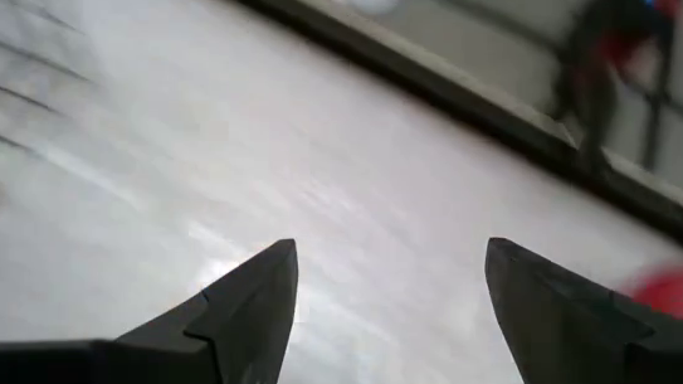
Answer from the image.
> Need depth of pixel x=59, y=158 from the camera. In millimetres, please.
246 mm
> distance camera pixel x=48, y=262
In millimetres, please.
219 mm
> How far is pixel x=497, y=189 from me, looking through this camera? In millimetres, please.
262 mm
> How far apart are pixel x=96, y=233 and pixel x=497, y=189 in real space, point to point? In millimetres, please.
242 mm
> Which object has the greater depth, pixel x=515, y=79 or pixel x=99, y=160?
pixel x=515, y=79
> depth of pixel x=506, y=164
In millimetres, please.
272 mm
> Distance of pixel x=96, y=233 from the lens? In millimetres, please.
228 mm
